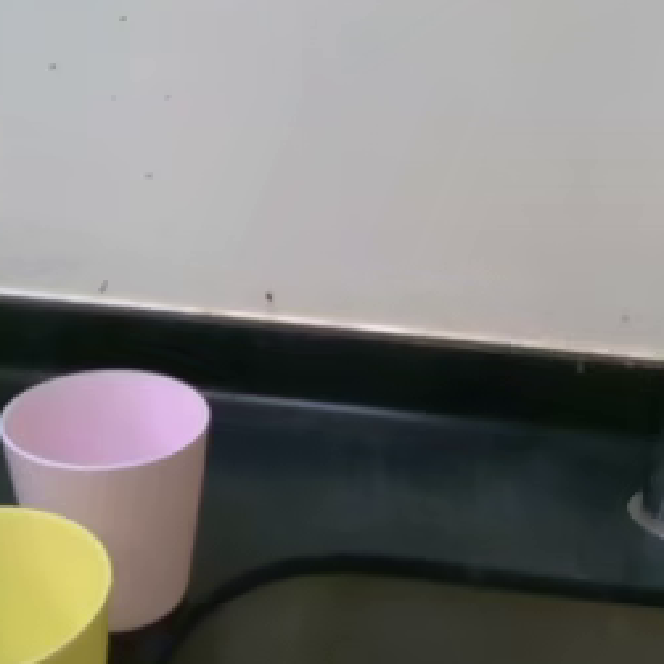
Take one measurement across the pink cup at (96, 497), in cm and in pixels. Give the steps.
True size ≈ 6.5 cm
Edge pixels: (15, 489), (197, 507)
Size in the image = sqrt((197 - 15)^2 + (507 - 489)^2) = 183 px
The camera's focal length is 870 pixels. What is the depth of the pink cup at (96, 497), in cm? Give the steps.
Depth = focal length * true size / size in the image = 870 * 6.5 / 183 = 30.9 cm
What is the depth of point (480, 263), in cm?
49.3
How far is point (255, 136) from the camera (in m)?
0.476
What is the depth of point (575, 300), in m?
0.496
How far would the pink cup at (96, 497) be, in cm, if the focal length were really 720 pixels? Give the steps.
Depth = focal length * true size / size in the image = 720 * 6.5 / 183 = 25.6 cm
